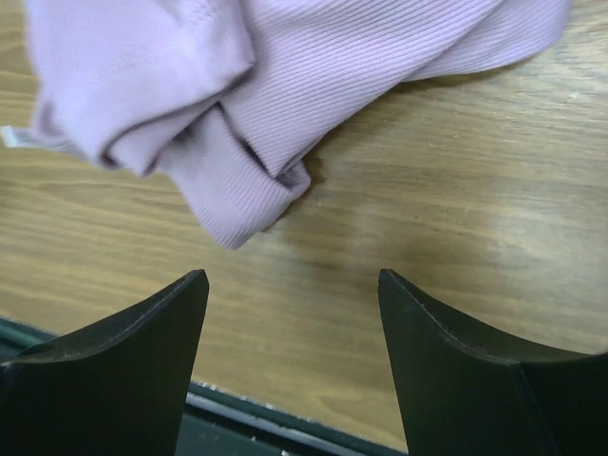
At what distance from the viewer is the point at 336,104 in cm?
11.9

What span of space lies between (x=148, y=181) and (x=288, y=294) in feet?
0.318

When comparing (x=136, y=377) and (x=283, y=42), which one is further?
(x=283, y=42)

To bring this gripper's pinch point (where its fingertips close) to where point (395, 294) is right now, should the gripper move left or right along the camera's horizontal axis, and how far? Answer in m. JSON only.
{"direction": "right", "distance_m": 0.036}

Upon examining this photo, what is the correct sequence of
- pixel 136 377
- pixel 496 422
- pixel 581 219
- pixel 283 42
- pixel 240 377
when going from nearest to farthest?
pixel 496 422, pixel 136 377, pixel 283 42, pixel 581 219, pixel 240 377

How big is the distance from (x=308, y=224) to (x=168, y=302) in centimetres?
8.1

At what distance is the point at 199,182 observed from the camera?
16.6cm

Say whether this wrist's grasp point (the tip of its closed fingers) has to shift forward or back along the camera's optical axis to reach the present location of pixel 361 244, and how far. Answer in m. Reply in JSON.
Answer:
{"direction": "forward", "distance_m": 0.020}

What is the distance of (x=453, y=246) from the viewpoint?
155 millimetres

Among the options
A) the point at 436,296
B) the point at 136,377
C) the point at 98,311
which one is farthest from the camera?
the point at 98,311

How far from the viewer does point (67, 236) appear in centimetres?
23.5

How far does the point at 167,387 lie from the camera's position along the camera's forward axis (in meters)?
0.109

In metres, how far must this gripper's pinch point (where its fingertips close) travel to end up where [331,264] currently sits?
0.033

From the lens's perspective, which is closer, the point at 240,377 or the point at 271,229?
the point at 271,229

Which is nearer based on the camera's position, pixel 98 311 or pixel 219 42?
pixel 219 42

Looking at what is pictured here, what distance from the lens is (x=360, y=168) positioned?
0.524ft

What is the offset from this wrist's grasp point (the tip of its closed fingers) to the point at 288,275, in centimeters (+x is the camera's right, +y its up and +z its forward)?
(-0.3, -0.3, 3.7)

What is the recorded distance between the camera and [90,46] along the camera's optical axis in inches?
5.76

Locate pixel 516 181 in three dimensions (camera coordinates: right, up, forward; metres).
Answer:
(0.080, 0.018, 0.141)

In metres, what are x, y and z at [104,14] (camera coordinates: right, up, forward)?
(-0.079, 0.084, 0.143)

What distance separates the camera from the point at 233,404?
22.6 centimetres

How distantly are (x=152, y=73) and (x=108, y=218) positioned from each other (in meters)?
0.111

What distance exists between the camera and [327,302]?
0.600ft

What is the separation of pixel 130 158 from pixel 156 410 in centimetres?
9.6

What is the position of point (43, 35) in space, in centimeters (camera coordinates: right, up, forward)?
(-10.7, 7.9, 15.0)

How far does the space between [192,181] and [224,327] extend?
0.287 feet

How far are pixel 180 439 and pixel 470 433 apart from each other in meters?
0.240
